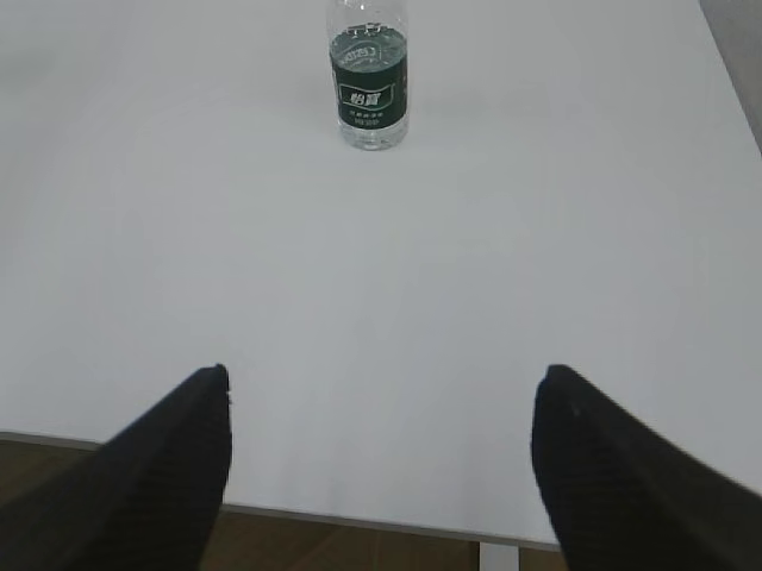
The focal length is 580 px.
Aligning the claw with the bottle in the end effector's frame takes zero centimetres to the left and five centimetres up.
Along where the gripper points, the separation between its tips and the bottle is thirty-four centimetres.
